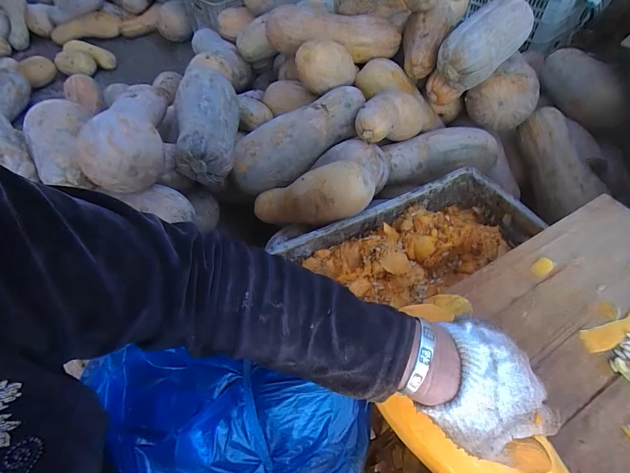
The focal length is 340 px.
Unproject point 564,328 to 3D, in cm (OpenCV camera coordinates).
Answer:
(33.0, 12.2, 44.9)

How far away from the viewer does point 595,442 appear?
1.223ft

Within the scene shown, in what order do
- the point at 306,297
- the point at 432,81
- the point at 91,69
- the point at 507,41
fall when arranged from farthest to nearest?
the point at 91,69
the point at 432,81
the point at 507,41
the point at 306,297

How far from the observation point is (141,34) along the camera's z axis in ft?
6.780

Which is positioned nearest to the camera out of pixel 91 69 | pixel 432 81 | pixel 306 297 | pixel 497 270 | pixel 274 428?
pixel 306 297

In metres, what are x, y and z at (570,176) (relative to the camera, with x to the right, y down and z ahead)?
(0.679, -0.158, 0.903)

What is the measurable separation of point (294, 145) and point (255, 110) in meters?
0.280

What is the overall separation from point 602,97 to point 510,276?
0.922 metres

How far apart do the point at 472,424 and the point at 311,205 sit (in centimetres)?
51.8

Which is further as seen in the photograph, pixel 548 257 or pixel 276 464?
pixel 548 257

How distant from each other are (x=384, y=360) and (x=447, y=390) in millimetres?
52

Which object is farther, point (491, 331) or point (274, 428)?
point (274, 428)

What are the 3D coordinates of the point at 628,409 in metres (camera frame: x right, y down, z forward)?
(0.360, 0.198, 0.390)

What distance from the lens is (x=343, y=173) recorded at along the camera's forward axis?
2.233ft

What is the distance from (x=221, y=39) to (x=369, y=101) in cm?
93.2

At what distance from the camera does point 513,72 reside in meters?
0.912

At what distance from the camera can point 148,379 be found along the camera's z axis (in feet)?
1.244

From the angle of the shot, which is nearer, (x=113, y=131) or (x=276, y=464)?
(x=276, y=464)

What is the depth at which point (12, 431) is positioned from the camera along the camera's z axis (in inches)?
7.87

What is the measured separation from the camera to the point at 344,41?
1030mm

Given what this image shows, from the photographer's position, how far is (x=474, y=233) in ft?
2.284

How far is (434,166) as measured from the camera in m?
0.909

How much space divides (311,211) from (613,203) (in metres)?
0.528
